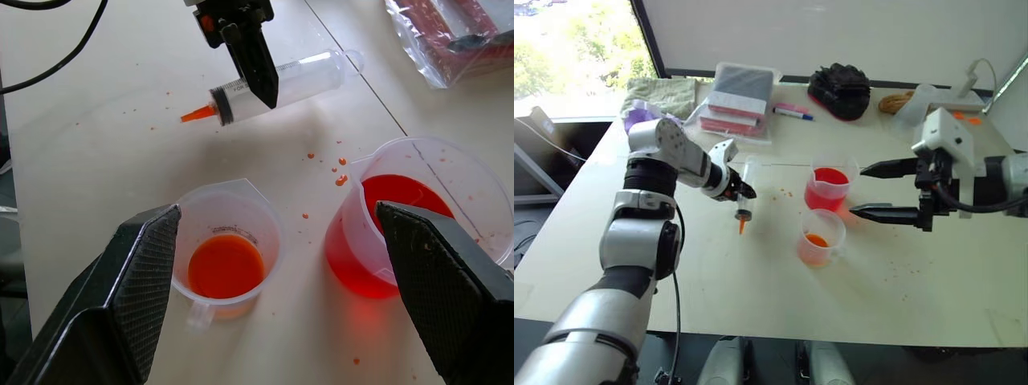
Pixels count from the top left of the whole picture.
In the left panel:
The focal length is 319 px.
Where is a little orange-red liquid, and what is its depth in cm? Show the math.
Pixel: (225, 265)
Opposite edges: (188, 267), (263, 267)
Span in the image = 263 - 188 = 75 px
Physical span: about 5.9 cm
Distance = focal length * physical span / span in the image = 319 * 5.9 / 75 = 25.1 cm
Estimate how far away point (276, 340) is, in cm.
24.5
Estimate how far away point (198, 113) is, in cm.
30.2
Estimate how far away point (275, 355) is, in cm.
24.0
